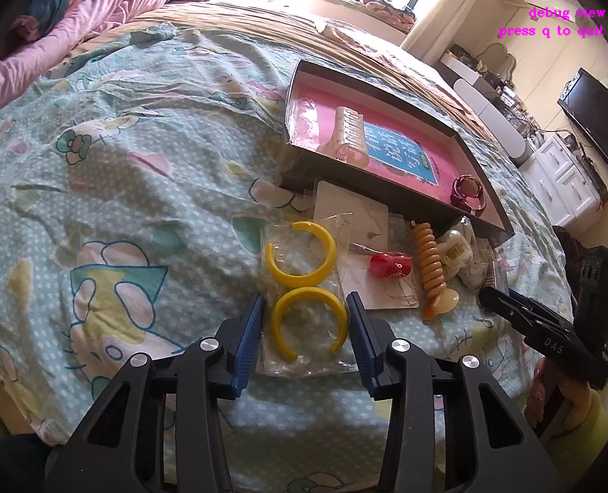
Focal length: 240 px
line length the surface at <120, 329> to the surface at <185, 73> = 31.5 cm
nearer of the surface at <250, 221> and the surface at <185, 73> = the surface at <250, 221>
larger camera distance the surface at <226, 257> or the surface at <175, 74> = the surface at <175, 74>
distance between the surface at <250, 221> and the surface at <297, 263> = 4.5 cm
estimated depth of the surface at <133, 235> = 11.3 cm
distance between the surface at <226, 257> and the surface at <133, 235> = 5.7 cm
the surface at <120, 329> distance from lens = 8.9 cm
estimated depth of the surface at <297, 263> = 12.4 cm
